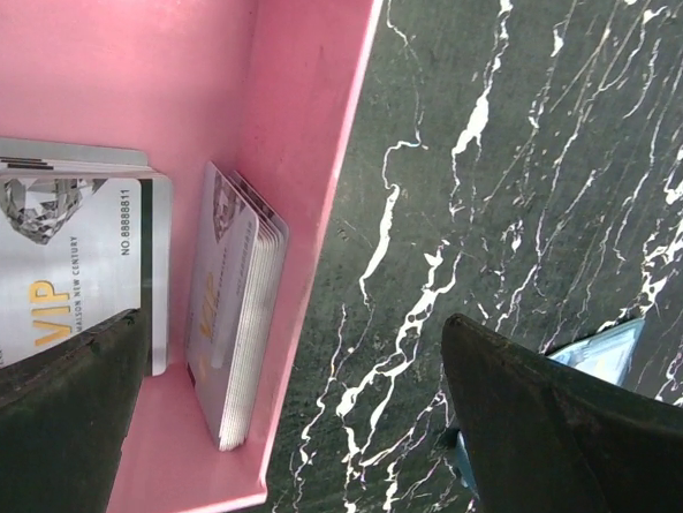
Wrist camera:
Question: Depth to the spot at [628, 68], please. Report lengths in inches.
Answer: 10.5 inches

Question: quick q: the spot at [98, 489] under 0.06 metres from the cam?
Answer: no

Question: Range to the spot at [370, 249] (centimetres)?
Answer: 24.1 centimetres

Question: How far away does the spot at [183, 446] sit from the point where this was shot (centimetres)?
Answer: 17.6 centimetres

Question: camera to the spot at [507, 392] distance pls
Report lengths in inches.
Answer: 4.2 inches

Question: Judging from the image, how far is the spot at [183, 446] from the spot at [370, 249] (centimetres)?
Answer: 12.0 centimetres

